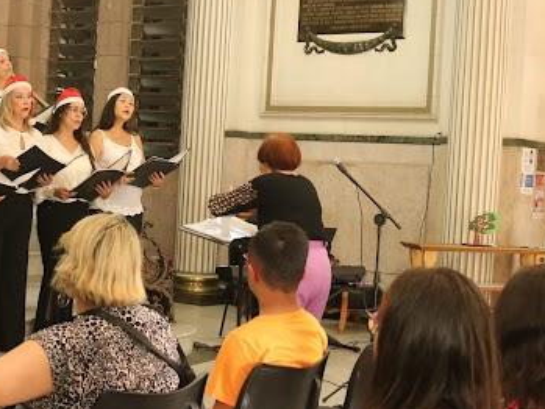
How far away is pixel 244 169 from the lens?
10770 millimetres

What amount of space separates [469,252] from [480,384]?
7.28 m

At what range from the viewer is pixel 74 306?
115 inches

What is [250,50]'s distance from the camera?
10.9 m

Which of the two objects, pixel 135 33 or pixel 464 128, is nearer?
pixel 464 128

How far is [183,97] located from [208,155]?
0.64 m

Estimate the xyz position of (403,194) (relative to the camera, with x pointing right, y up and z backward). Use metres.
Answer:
(1.12, 0.09, -10.01)

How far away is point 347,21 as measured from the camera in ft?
33.9

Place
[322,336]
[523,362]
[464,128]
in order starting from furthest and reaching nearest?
[464,128] > [322,336] > [523,362]

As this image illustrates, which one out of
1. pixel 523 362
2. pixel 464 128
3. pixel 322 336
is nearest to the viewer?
pixel 523 362

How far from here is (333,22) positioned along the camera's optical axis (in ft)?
34.1

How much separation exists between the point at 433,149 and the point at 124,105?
12.9 ft

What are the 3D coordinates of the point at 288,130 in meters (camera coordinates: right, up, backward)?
(0.14, 0.69, -10.70)

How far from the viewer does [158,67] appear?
11.7 metres

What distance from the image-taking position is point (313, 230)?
249 inches

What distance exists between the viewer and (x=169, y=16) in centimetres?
1159

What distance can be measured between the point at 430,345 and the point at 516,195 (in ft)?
26.1

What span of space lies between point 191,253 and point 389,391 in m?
8.73

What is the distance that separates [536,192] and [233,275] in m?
2.93

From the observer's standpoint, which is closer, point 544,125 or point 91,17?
point 544,125

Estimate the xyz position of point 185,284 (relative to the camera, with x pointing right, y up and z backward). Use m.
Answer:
(-0.80, -0.73, -10.37)

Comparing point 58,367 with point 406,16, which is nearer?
point 58,367

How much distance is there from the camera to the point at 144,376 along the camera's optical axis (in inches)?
109
